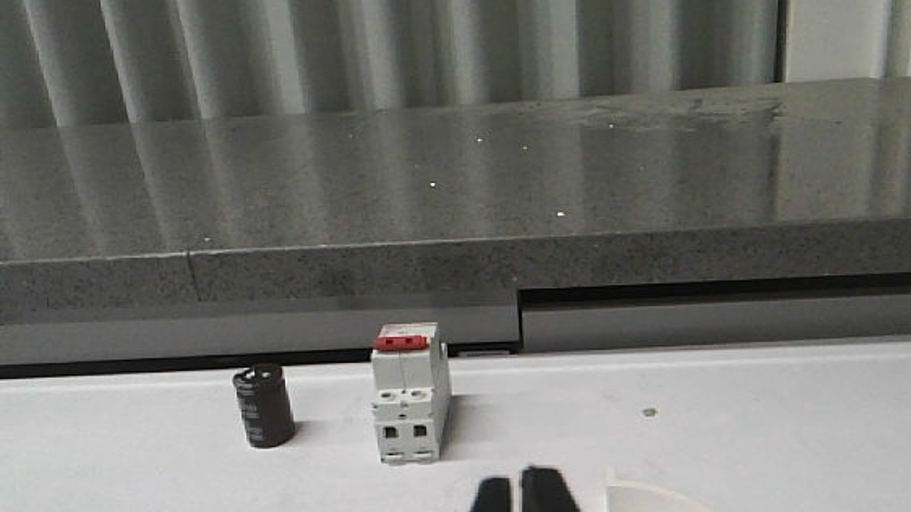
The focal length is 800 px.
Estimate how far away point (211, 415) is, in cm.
54.7
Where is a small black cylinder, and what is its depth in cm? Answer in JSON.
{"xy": [261, 391], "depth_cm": 48.8}
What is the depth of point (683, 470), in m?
0.453
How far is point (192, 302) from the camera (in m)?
0.576
